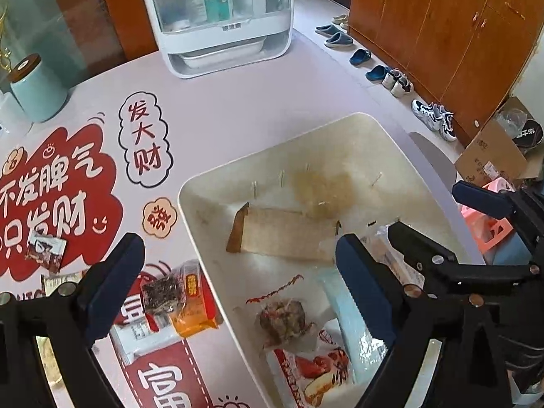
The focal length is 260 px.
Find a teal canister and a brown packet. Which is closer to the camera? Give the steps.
Teal canister: at (37, 89), depth ≈ 38.8 cm
Brown packet: at (280, 235), depth ≈ 28.0 cm
Compare the depths: 28.0 < 38.8
Answer: brown packet
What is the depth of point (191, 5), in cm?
35.5
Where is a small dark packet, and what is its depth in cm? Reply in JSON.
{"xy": [45, 251], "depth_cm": 28.1}
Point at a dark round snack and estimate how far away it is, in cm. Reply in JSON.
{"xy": [283, 318], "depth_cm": 21.6}
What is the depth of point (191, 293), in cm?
23.5
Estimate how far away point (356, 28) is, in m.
1.697
